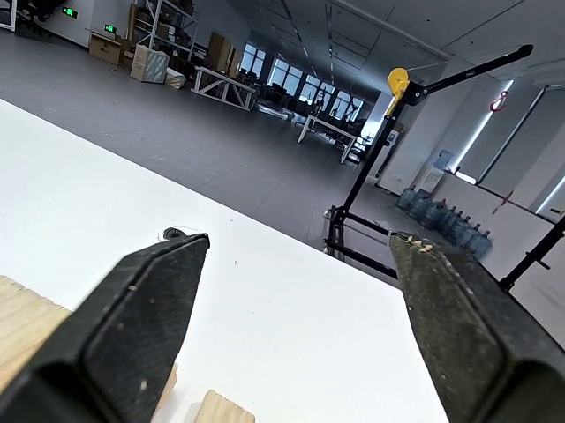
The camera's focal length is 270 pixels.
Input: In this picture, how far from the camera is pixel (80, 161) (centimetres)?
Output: Around 40.4 centimetres.
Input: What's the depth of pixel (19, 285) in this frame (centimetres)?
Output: Around 18.4 centimetres.
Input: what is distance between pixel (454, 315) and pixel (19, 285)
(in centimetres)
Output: Around 25.6 centimetres.
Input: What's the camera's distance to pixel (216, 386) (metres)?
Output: Around 0.208 metres.
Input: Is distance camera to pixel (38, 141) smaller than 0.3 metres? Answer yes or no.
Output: No.
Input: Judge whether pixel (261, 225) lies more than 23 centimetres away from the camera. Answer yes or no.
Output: Yes.
